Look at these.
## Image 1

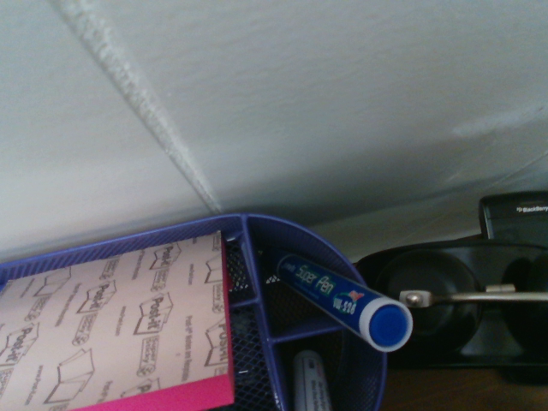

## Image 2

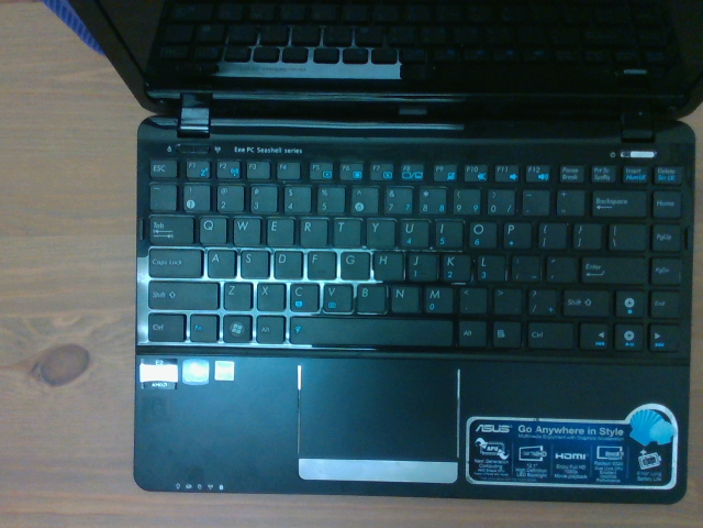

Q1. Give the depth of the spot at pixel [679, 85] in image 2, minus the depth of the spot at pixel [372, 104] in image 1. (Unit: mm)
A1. 189 mm.

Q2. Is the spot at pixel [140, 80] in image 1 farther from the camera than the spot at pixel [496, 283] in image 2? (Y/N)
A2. N.

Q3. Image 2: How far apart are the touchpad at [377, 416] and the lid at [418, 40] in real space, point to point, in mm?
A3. 194 mm.

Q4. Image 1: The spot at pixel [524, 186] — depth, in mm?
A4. 368 mm.

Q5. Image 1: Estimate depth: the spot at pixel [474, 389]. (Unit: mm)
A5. 312 mm.

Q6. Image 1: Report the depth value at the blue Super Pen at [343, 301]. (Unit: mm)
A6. 198 mm.

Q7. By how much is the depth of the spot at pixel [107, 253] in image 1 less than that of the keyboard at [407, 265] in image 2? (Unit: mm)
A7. 94 mm.

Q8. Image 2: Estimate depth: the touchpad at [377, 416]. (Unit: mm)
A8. 335 mm.

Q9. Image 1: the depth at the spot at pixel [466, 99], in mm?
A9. 164 mm.

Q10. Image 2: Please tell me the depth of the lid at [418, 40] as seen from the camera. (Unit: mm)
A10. 346 mm.

